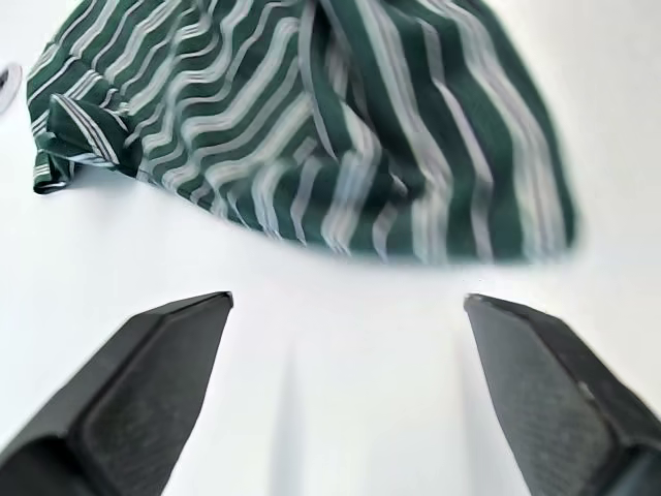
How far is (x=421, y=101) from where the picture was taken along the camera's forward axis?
137 millimetres

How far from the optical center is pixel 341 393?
0.444 feet

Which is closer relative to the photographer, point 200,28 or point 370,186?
point 370,186

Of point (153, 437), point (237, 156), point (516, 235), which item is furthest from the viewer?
point (237, 156)

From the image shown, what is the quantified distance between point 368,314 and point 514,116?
10.0 centimetres

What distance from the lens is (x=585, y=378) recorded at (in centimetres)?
5.5

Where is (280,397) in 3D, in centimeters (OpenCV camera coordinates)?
(-2.7, 5.9, 14.4)

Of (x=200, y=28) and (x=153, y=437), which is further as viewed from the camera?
(x=200, y=28)

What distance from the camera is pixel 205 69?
0.200 metres

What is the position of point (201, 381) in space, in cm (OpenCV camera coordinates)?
(-3.5, 2.9, 8.1)

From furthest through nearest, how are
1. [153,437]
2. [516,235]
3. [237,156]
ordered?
[237,156], [516,235], [153,437]

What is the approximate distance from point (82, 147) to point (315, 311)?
20.0 centimetres

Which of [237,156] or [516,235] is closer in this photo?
[516,235]

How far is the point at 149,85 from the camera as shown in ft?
0.734

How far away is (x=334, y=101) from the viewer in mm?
144

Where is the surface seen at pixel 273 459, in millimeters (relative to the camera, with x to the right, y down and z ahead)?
(-29, 84, 140)

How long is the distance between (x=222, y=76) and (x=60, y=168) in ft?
0.509

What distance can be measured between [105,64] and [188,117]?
0.430 feet

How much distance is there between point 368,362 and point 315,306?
0.115 feet

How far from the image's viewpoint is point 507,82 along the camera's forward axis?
0.423 feet

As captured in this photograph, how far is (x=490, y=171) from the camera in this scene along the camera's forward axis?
124 mm

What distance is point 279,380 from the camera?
146mm

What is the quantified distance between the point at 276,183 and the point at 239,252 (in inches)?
1.73
